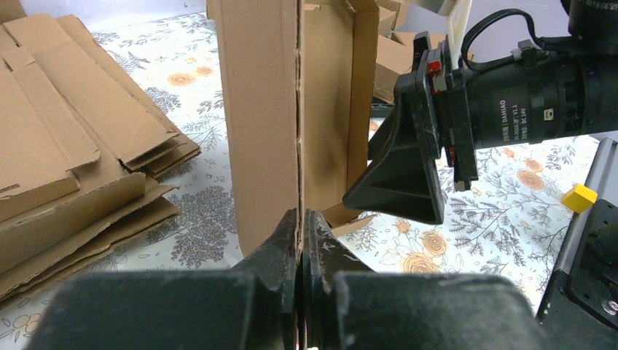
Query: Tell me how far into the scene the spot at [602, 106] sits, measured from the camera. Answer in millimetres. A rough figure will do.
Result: 169
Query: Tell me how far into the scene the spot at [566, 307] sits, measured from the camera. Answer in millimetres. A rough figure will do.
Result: 319
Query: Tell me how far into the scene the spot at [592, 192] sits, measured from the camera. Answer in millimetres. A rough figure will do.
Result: 419
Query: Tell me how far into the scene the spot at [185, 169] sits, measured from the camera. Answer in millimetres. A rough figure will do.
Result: 351
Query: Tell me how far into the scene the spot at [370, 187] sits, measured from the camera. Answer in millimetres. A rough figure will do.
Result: 233
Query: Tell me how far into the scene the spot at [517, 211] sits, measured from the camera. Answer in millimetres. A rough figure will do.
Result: 403
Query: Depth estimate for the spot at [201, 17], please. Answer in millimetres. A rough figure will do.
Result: 600
